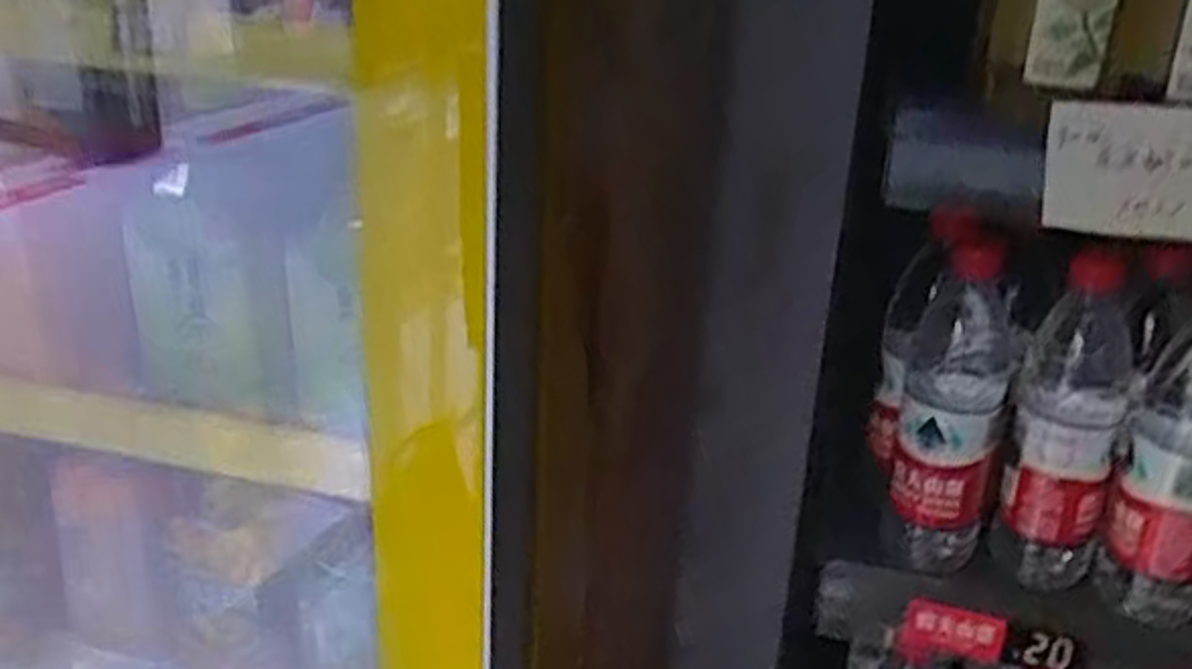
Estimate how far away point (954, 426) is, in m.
0.708
